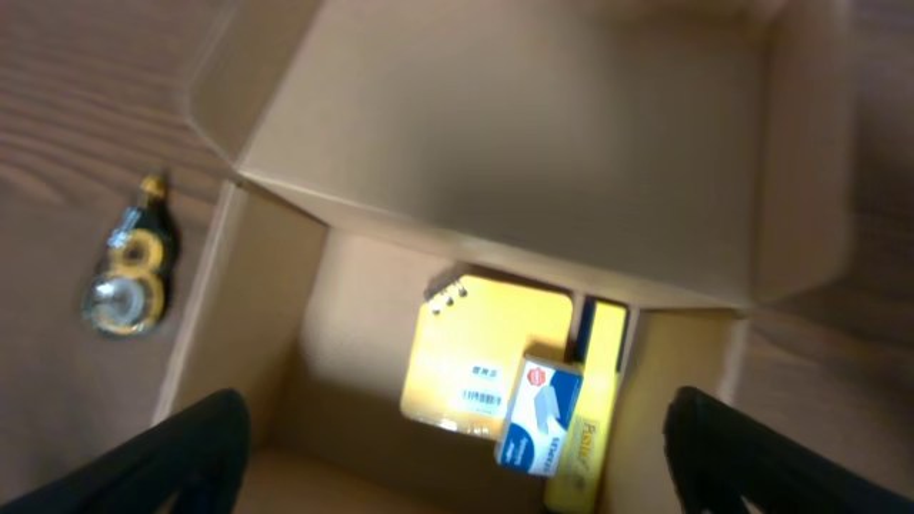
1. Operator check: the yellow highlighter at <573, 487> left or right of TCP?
right
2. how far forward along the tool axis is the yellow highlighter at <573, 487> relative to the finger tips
91 mm
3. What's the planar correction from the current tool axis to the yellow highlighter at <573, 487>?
right: 60 mm, down: 132 mm
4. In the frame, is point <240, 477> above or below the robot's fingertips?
below
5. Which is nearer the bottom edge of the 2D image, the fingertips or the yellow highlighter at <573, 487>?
the yellow highlighter at <573, 487>
